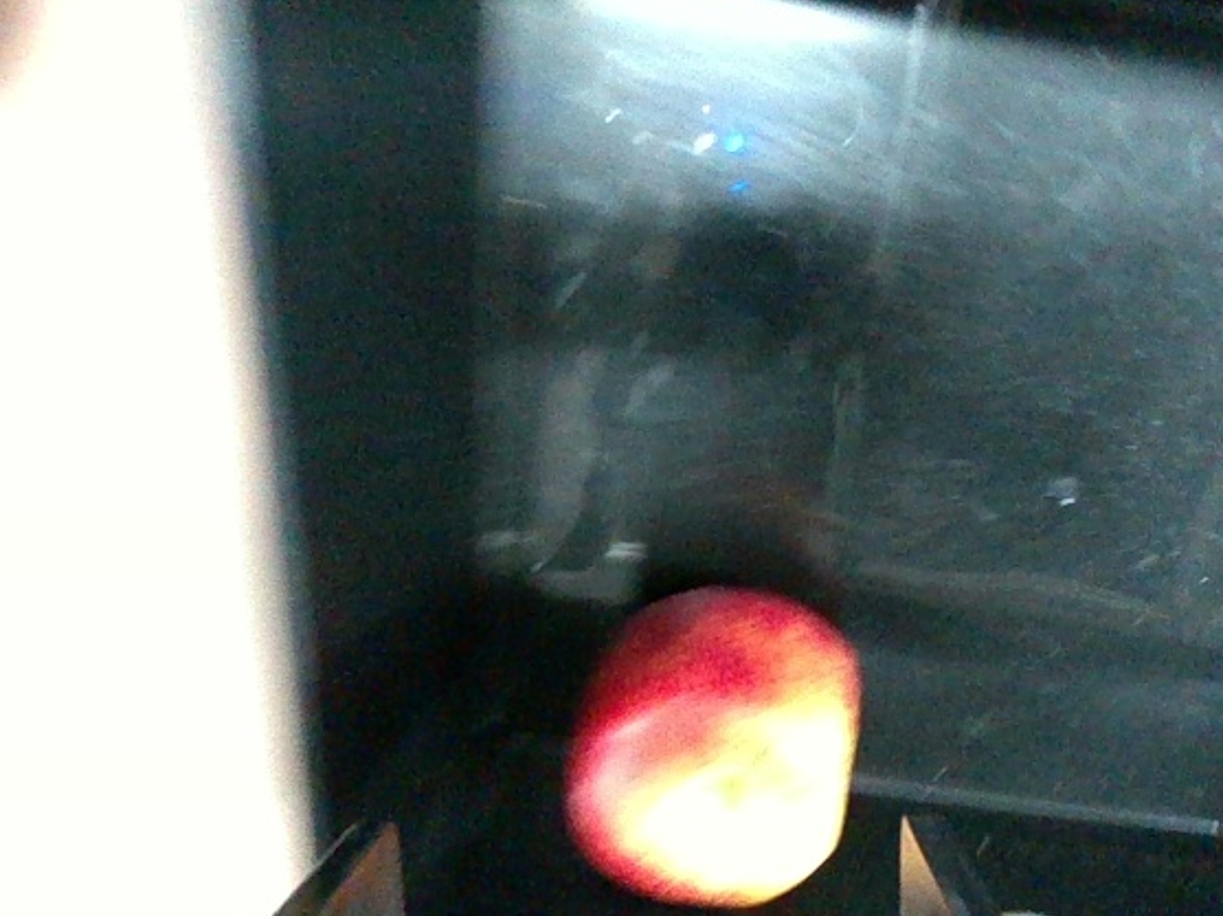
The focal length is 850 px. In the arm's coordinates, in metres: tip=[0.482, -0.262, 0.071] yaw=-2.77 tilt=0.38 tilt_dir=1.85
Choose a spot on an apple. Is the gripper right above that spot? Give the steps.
Apple: pixel (710, 761)
Spot straight below the gripper: (670, 711)
Offset right in the picture ≈ 0.010 m
Offset up in the picture ≈ -0.010 m
Picture right, in the arm's axes = (cos(yaw), sin(yaw)) = (cos(-2.77), sin(-2.77)) = (-0.932, -0.363)
Picture up, in the arm's axes = (-sin(yaw), cos(yaw)) = (0.363, -0.932)
Move = offset right × picture right + offset up × picture up = 0.010 × (-0.932, -0.363) + (-0.010) × (0.363, -0.932) = (-0.013, 0.006) m
Goal = tip + move = (0.482, -0.262) + (-0.013, 0.006) = (0.469, -0.256) m
Length of the move = √((-0.013)² + 0.006²) = 0.014 m
Lined up (within 0.02 m)? 0.014 < 0.02, so yes
